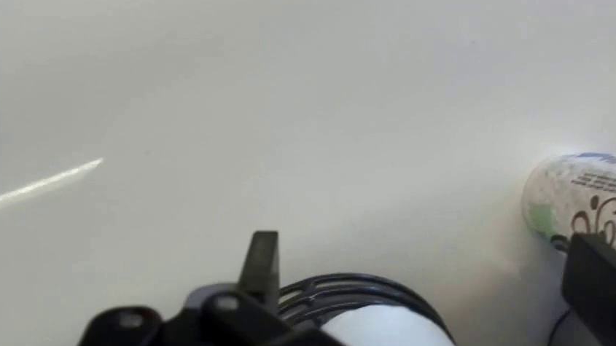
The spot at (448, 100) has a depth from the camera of 322 millimeters.
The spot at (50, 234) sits 297 millimeters from the camera.
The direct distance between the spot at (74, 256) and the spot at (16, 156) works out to 62 millimeters.
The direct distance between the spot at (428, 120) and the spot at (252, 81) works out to 107 millimeters.
